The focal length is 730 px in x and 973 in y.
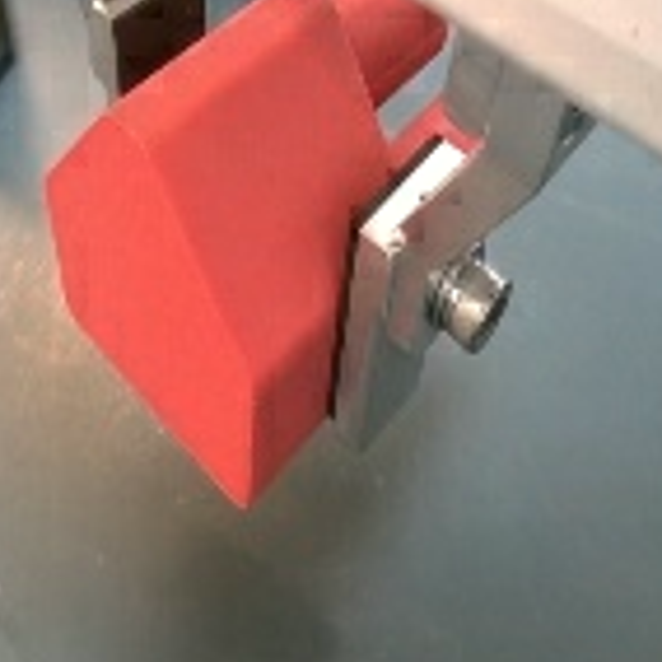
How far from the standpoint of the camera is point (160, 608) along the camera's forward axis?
0.546 feet

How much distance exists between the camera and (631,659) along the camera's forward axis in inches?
7.00

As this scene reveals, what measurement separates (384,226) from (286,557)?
0.283 ft

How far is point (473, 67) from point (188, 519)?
0.355ft

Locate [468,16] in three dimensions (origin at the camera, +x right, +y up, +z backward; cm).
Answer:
(1.3, 2.3, -7.7)

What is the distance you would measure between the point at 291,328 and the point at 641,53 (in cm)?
6.3

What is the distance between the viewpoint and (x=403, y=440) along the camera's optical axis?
0.659 feet

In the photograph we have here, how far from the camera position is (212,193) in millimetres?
113

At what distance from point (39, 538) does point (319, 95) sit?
0.352 ft

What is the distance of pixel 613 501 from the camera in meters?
0.200

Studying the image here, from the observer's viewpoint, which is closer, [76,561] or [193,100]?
[193,100]

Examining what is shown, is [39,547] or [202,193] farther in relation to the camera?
[39,547]

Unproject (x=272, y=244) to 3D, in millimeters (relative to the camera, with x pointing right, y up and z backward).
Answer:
(-10, 10, -119)

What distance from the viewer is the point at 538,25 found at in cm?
7.3

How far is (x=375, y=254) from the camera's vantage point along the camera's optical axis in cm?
11.3

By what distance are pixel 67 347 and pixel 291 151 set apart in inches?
4.25

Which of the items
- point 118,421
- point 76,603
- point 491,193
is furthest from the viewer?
point 118,421

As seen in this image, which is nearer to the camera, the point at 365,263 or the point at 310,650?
the point at 365,263

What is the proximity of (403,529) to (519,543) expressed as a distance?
0.097 feet

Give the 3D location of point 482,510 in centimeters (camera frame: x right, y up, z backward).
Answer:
(3.9, -3.5, -19.3)

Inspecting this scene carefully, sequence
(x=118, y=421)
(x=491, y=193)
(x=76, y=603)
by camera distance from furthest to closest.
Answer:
1. (x=118, y=421)
2. (x=76, y=603)
3. (x=491, y=193)

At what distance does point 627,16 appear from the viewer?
69 millimetres

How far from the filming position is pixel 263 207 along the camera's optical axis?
0.386 ft
